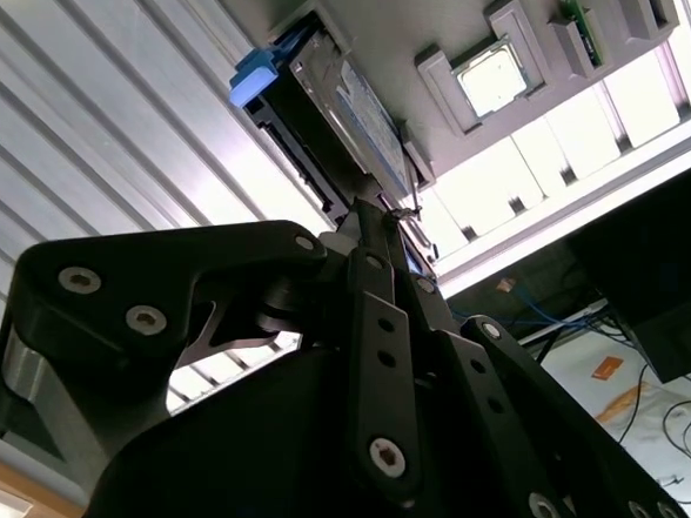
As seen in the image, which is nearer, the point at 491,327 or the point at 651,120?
the point at 491,327

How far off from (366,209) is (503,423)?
0.09 metres

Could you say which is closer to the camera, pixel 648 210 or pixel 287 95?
pixel 287 95

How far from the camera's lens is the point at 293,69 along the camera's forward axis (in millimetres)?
151

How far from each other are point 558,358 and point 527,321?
0.448 ft

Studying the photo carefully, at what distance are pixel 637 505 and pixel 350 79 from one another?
0.21 metres

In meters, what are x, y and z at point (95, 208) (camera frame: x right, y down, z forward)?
(-0.191, -0.039, 0.351)

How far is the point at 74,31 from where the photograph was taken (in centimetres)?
28.7

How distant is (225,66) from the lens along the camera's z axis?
0.30m

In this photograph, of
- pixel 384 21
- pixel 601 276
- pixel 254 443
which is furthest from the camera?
pixel 601 276

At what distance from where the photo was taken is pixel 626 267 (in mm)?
1100

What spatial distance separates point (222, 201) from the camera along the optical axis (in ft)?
1.14

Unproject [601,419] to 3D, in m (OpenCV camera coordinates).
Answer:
(0.816, 0.514, 1.482)

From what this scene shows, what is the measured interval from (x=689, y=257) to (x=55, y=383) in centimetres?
123.3

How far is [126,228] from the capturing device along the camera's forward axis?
14.22 inches

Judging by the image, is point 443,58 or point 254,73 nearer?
point 254,73

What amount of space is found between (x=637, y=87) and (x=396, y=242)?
0.829 feet

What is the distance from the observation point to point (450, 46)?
28.1cm

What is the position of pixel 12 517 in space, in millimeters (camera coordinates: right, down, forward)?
(-457, 355, 624)

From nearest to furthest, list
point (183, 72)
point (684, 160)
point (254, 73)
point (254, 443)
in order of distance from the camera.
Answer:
point (254, 443)
point (254, 73)
point (183, 72)
point (684, 160)

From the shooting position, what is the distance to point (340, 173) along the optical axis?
170 millimetres

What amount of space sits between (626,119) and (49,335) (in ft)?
1.14

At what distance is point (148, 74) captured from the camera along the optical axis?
30.0 centimetres
